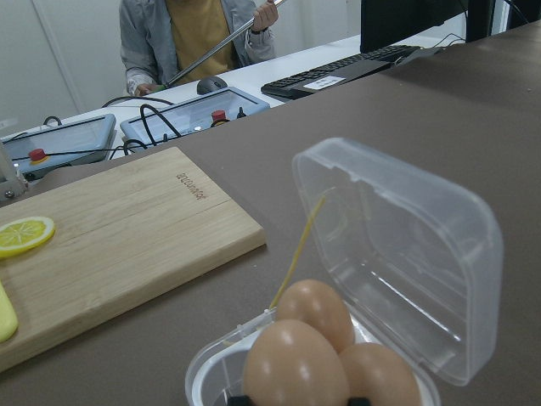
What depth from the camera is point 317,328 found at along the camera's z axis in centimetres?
19.9

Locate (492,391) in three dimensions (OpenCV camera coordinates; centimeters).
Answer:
(11.9, 10.2, 21.1)

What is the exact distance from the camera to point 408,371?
0.169 m

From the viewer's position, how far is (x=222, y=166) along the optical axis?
1.596 ft

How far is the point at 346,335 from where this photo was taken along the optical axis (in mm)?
202

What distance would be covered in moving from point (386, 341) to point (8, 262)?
0.327m

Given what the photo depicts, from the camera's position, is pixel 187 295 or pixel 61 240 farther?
pixel 61 240

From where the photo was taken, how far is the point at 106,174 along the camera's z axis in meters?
0.481

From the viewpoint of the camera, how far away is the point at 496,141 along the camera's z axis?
439 millimetres

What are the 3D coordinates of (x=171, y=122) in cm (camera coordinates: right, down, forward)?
(-22.0, -17.9, 88.4)

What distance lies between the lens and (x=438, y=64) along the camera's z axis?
2.316ft

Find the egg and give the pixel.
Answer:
(296, 363)

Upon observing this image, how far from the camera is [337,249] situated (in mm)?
315

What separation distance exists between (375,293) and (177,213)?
0.200 m

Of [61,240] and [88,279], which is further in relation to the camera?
[61,240]

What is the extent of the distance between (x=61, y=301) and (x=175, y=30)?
1.284 meters

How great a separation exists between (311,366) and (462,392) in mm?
122

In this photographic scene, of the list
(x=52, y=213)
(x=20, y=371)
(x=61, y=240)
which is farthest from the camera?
(x=52, y=213)
